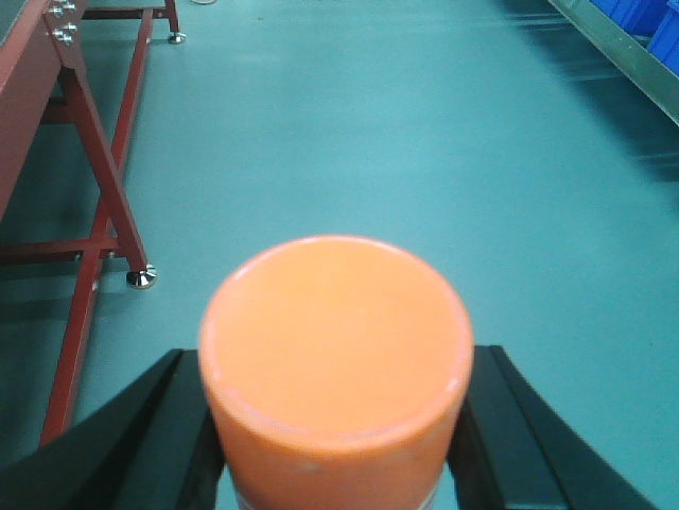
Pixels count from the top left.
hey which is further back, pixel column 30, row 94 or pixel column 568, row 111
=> Pixel column 568, row 111, I'd say.
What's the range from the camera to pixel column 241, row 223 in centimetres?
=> Depth: 160.5 cm.
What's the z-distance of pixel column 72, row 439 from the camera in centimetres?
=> The depth is 9.4 cm.
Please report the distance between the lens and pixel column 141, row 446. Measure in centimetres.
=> 9.9 cm or so.
